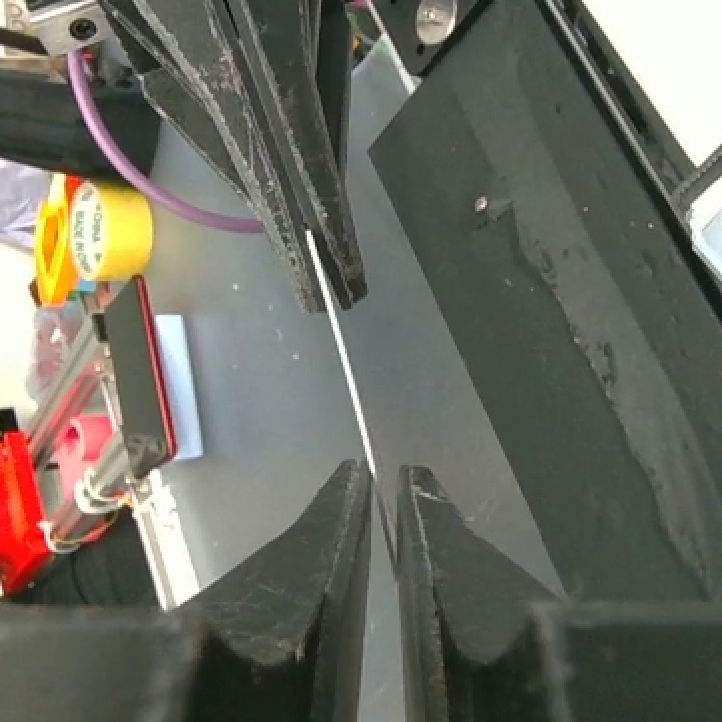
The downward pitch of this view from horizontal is 39°.
